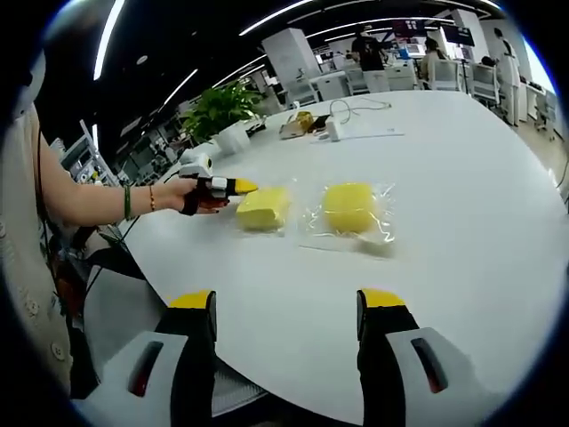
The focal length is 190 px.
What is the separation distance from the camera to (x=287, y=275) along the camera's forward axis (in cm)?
25.3

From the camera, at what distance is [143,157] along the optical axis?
4.357 metres

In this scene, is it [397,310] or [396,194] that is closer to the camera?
[397,310]

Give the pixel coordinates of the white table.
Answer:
[480,230]

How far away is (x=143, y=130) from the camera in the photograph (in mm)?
4116

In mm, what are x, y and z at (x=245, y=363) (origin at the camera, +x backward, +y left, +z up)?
(-172, 50, -190)

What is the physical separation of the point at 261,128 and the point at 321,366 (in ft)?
3.368

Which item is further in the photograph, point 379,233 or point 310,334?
point 379,233

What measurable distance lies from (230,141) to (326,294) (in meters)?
0.756

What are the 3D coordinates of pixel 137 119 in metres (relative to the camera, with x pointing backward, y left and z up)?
(-3.738, 4.396, 2.698)

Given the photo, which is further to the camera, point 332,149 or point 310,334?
point 332,149

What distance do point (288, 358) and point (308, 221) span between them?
0.218m

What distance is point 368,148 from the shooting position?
411 mm

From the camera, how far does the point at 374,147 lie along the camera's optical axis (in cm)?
40.2

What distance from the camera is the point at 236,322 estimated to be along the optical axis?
22.3 cm

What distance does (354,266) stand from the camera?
22.2cm

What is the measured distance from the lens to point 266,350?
0.179 metres

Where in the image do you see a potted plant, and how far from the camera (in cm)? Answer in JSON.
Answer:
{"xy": [220, 108], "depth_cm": 67.1}

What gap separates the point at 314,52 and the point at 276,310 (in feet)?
21.067
